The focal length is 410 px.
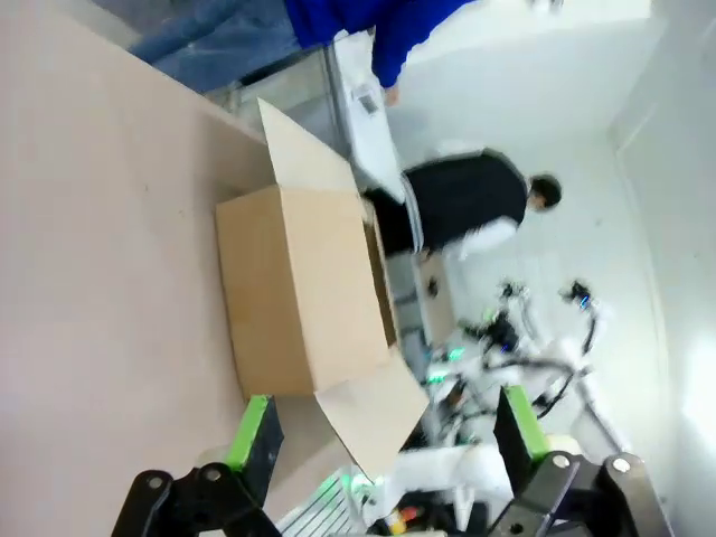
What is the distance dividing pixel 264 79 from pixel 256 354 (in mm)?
2003

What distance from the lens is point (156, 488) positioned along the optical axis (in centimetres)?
8.7

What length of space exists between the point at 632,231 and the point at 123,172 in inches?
134.07

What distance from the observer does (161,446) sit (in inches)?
13.25

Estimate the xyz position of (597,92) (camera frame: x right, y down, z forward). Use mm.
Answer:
(1562, -1186, 2129)

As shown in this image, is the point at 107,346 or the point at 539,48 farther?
the point at 539,48

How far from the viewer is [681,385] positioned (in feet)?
7.706

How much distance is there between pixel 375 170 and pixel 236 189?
83.5 cm

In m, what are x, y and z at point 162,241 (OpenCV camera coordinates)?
(-0.211, -0.036, 0.403)

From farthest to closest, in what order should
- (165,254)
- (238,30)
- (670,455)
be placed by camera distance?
(670,455) > (238,30) > (165,254)

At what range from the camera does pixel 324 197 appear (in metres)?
0.519

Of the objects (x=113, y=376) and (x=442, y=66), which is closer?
(x=113, y=376)

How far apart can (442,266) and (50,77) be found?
2571 mm

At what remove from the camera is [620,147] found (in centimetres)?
259.0

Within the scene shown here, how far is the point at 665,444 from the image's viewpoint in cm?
256.5

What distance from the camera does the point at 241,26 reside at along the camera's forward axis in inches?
39.28

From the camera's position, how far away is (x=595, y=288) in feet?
9.387

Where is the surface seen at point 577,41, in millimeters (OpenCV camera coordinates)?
(1154, -1220, 1658)

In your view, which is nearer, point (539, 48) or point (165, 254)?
point (165, 254)

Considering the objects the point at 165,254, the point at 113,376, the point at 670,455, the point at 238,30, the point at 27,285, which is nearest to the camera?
the point at 27,285

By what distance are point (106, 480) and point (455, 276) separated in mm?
3212

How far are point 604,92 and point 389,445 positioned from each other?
8.667ft

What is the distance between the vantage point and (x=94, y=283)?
1.016 ft
